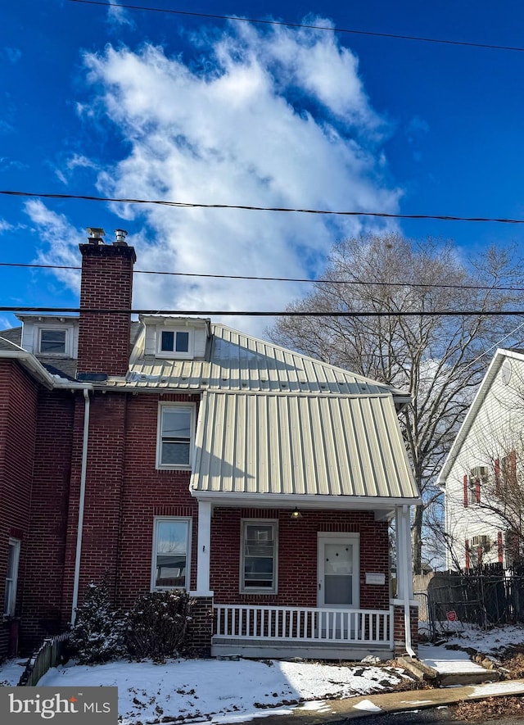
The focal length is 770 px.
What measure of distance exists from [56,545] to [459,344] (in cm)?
1889

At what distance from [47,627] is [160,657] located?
335 centimetres

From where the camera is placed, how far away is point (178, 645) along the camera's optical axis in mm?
13930

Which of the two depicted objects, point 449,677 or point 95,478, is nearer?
point 449,677

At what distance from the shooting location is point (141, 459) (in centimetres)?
1692

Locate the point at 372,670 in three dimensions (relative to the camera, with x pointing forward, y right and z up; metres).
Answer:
(13.26, 1.90, -5.28)

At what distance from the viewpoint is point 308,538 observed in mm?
16703

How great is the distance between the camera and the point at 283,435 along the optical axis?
16.5 m

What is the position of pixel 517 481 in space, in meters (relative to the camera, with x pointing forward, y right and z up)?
(19.41, 6.43, -2.98)

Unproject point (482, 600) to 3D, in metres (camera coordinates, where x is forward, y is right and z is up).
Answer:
(18.98, 5.42, -5.84)

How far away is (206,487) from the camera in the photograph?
14844 mm

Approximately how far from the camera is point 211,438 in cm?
1609

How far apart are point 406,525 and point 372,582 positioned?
1.96 meters

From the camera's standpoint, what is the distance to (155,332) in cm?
1866

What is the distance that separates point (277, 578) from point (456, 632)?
4.98 meters

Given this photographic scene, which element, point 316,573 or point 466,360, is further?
point 466,360

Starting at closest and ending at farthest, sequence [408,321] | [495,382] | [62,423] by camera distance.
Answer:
[62,423]
[495,382]
[408,321]

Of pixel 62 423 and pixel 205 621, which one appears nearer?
pixel 205 621

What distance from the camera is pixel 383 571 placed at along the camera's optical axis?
1664cm

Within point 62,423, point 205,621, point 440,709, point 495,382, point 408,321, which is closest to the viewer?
point 440,709

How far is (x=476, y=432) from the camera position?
2695cm

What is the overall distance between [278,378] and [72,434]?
4.88 meters

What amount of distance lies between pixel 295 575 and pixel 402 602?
8.76 feet
